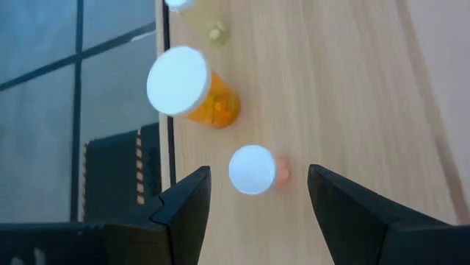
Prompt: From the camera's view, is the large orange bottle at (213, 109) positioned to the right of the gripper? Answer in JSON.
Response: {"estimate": false}

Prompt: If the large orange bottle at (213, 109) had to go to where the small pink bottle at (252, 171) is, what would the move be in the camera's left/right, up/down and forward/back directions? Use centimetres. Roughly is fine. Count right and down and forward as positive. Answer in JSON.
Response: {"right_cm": 3, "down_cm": 4, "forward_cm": -4}

